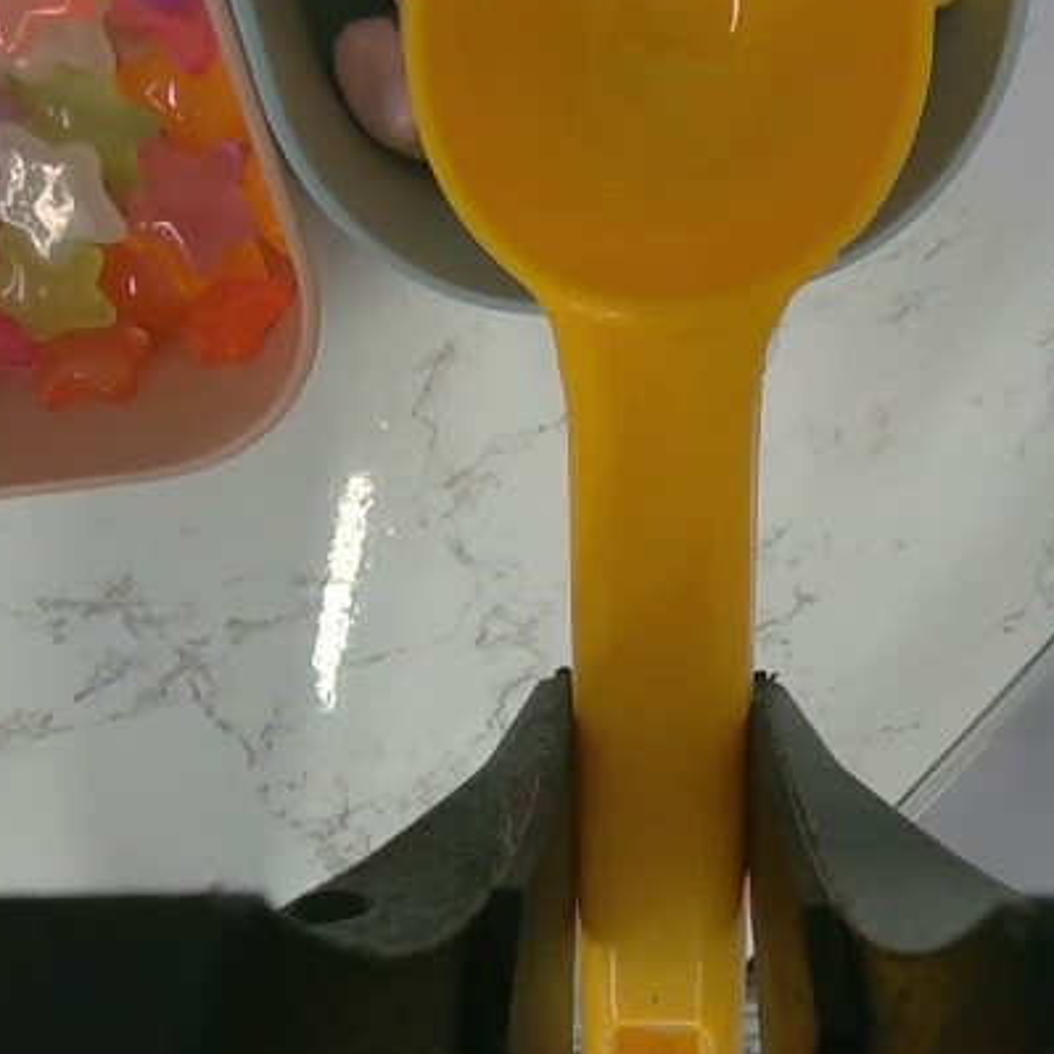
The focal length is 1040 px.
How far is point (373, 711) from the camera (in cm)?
29.8
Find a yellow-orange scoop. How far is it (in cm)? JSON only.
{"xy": [664, 431], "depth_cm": 10.6}
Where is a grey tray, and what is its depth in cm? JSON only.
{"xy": [978, 85], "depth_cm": 14.9}
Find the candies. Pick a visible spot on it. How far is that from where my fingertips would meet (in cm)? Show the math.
Where the fingertips would meet: pixel (669, 707), depth ≈ 14.9 cm
Candies: pixel (27, 191), depth ≈ 15.9 cm
Forward = object depth - fingertip depth = 15.9 - 14.9 = 1.0 cm
Right of the fingertips ≈ -10.0 cm
Down from the fingertips ≈ -7.8 cm
Total distance = √(forward² + right² + down²) = √(1.0² + (-10.0)² + (-7.8)²) = 12.7 cm
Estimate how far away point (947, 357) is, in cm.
23.6
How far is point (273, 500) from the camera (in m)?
0.236
